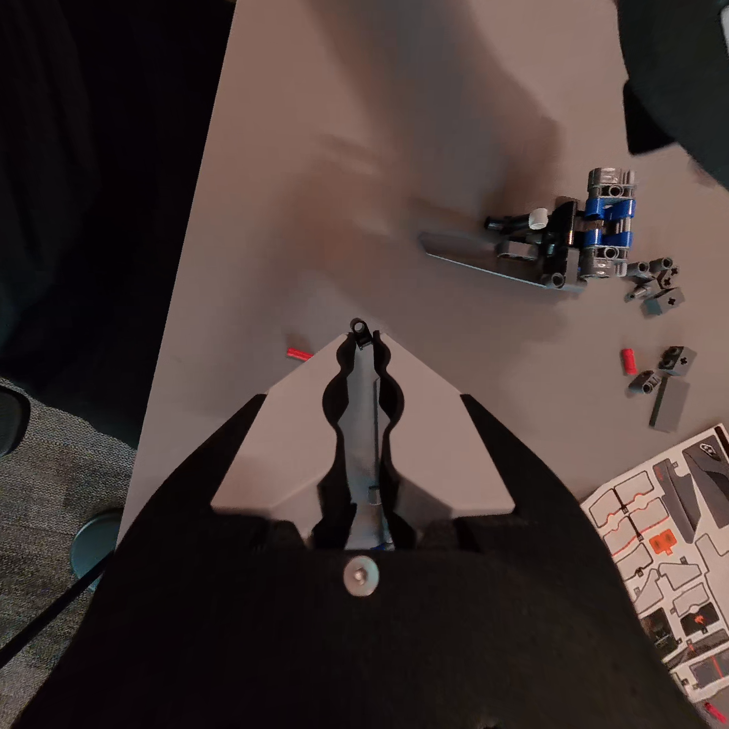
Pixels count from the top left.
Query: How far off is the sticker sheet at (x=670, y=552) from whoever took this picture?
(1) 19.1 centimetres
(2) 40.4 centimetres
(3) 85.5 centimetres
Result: (1) 19.1 centimetres
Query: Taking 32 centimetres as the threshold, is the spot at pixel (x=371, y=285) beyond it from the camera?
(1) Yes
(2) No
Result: (2) No
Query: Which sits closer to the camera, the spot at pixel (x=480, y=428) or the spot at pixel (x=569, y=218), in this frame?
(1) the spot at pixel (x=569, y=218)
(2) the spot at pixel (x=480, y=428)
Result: (2) the spot at pixel (x=480, y=428)
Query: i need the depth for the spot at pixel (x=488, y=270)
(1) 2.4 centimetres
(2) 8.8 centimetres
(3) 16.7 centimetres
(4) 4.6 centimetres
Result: (3) 16.7 centimetres
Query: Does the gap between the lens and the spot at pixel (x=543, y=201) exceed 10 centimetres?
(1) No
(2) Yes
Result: (2) Yes
